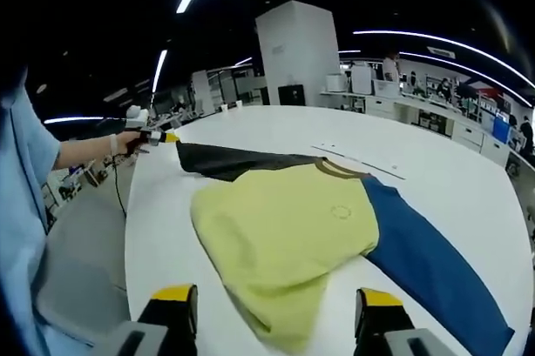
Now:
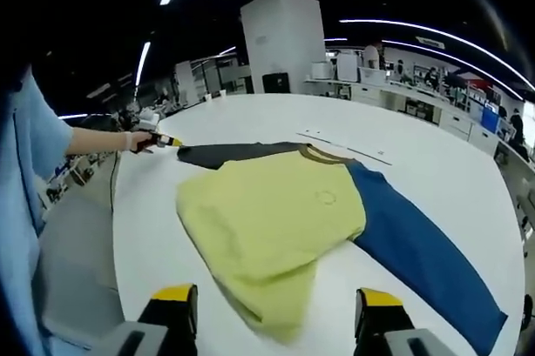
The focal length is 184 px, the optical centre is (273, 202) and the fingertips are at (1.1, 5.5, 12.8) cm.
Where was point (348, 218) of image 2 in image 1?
[361, 233]
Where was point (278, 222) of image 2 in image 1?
[292, 234]
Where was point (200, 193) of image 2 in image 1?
[216, 203]
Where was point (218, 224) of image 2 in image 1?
[232, 233]
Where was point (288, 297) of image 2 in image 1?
[298, 309]
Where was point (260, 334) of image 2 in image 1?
[268, 345]
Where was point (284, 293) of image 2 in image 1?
[294, 305]
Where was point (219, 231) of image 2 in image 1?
[233, 240]
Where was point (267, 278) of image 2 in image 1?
[278, 289]
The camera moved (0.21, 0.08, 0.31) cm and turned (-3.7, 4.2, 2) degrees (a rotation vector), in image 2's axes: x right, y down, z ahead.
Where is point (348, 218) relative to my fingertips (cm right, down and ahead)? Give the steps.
In image 1: (361, 233)
Lens distortion: small
Without the rotation = (361, 233) rotated by (3.7, -4.2, -2) degrees = (345, 217)
Disparity in x = 345 − 348 = -3 px, too small to triangulate
Depth ≈ 24.5 cm
Right of the camera ≈ 10.6 cm
Down from the camera ≈ 2.4 cm
Offset = (right, down, depth) − fingertips = (10.6, 2.4, 24.5) − (1.1, 5.5, 12.8) = (9.5, -3.1, 11.7) cm
Between the fingers? no
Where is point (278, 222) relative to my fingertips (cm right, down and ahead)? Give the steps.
In image 1: (292, 234)
Lens distortion: small
Without the rotation = (292, 234) rotated by (3.7, -4.2, -2) degrees = (279, 221)
Disparity in x = 279 − 278 = 1 px, too small to triangulate
Depth ≈ 25.7 cm
Right of the camera = (x − centre x) × depth / focal length = (278 − 273) × 25.7 / 184 = 0.7 cm
Down from the camera = (y − centre y) × depth / focal length = (222 − 202) × 25.7 / 184 = 2.8 cm
Offset = (right, down, depth) − fingertips = (0.7, 2.8, 25.7) − (1.1, 5.5, 12.8) = (-0.4, -2.7, 12.9) cm
Between the fingers? no
